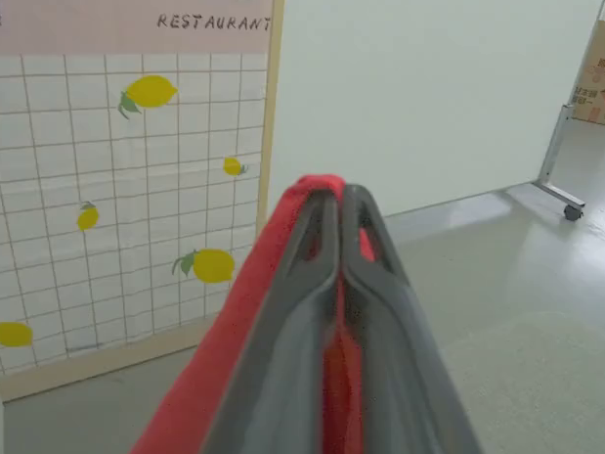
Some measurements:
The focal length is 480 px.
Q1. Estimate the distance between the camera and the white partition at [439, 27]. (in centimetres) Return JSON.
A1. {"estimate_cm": 113.6}

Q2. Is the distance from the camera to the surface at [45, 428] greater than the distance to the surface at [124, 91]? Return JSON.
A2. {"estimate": true}

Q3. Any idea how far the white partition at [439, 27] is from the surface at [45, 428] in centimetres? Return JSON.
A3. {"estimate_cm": 115.7}

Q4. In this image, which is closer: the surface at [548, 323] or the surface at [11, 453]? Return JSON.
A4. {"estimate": "surface at [548, 323]"}

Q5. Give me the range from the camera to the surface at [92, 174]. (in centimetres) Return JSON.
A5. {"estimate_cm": 75.1}

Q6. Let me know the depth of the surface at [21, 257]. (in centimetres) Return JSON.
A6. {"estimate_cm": 78.0}

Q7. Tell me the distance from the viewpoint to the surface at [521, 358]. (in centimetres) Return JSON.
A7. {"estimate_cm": 60.8}

